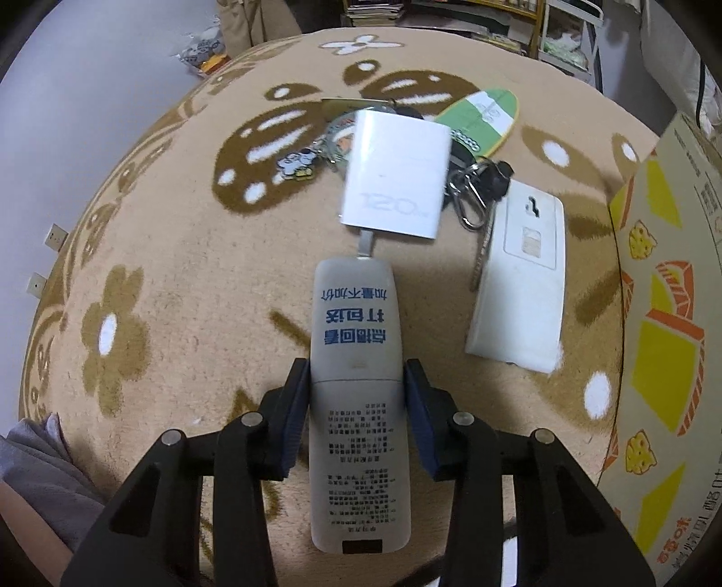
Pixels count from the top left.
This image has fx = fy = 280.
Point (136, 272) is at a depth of 18 cm.
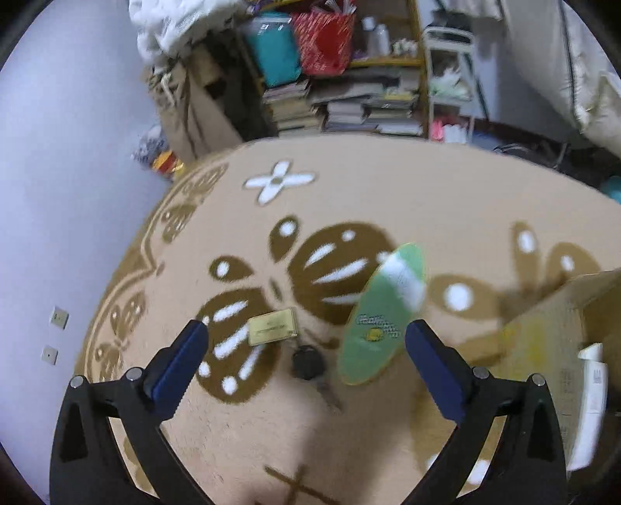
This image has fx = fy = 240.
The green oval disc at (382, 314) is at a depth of 20 cm.
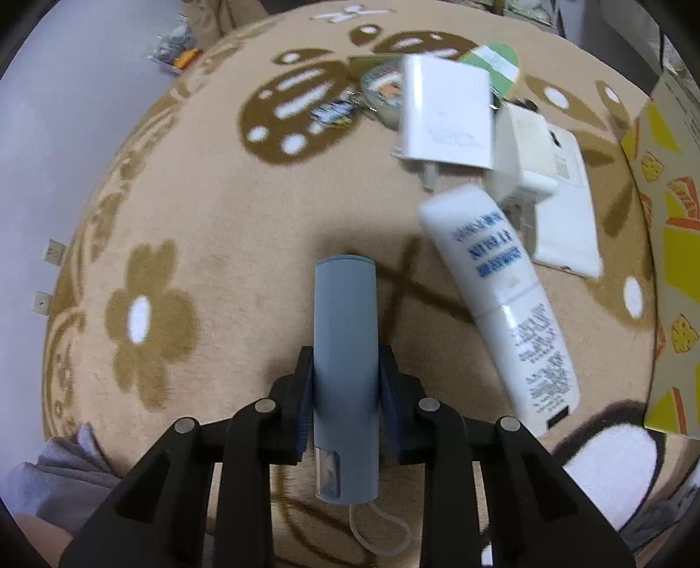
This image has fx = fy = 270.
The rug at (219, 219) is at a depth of 16 cm.
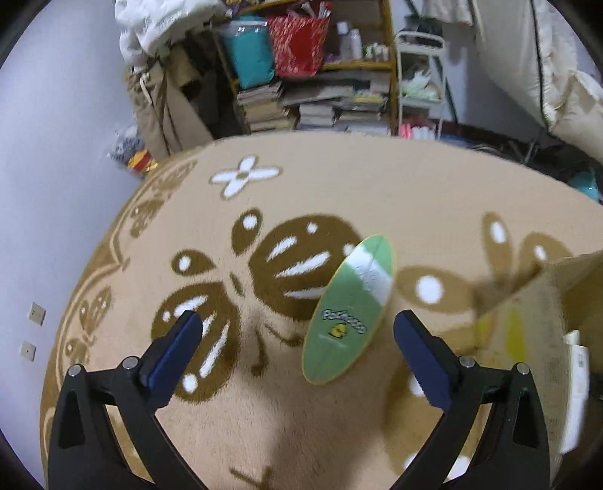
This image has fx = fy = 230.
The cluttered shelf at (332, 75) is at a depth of 77 cm.
